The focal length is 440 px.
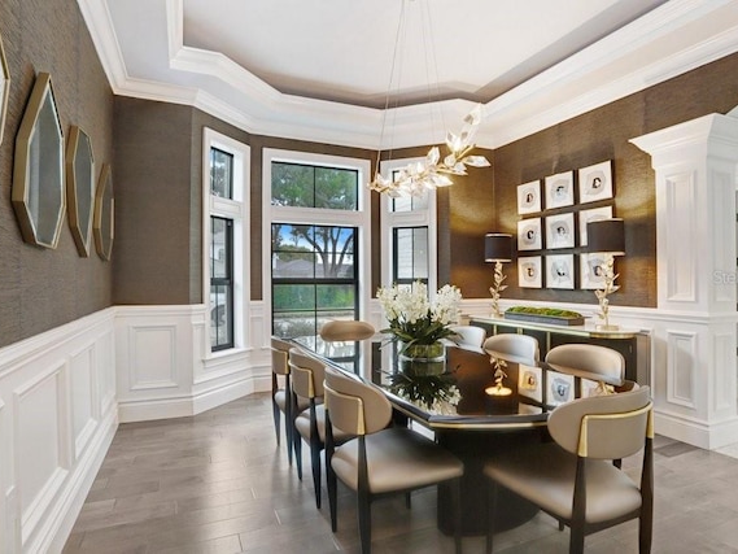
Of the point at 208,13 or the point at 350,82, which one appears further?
the point at 350,82

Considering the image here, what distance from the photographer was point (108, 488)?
2.81m

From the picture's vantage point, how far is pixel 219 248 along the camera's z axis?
16.5 ft

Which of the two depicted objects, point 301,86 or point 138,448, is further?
point 301,86

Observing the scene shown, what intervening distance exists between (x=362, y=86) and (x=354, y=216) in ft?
5.13

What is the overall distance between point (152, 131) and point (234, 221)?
127 centimetres

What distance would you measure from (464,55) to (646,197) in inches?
84.3

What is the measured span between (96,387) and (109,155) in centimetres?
206

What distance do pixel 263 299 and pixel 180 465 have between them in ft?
7.79

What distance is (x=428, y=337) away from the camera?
9.19ft

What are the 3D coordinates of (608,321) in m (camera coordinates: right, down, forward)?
(2.31, 0.42, 4.23)

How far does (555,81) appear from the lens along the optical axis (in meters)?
4.27

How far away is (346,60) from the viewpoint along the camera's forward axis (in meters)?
4.37

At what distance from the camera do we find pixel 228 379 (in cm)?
485

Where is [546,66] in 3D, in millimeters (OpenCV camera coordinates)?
(1832, -2164, 4538)

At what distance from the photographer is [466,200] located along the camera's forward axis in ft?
18.6

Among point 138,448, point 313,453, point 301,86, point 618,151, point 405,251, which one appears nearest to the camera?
point 313,453

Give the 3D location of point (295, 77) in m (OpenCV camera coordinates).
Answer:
(-0.79, -2.15, 4.77)

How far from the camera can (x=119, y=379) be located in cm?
410

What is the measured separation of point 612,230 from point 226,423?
3.88m

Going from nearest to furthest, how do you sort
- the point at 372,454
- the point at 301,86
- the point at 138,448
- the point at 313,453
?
the point at 372,454 → the point at 313,453 → the point at 138,448 → the point at 301,86

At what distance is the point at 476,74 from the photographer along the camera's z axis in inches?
185
